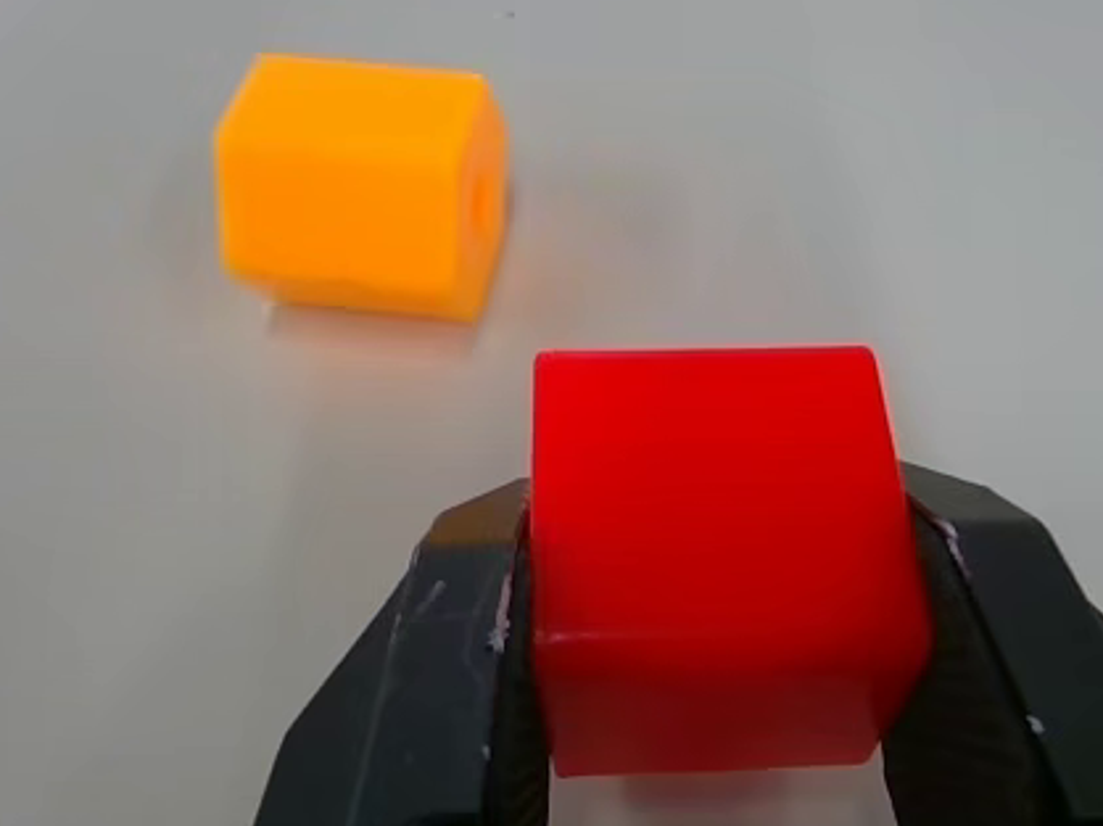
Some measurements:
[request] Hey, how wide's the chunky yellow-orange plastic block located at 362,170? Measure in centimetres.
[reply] 3.8 centimetres or so.
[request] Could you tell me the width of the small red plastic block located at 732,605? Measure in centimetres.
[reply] Close to 2.8 centimetres.
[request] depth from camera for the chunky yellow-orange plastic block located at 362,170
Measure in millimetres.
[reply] The chunky yellow-orange plastic block located at 362,170 sits about 123 millimetres away.
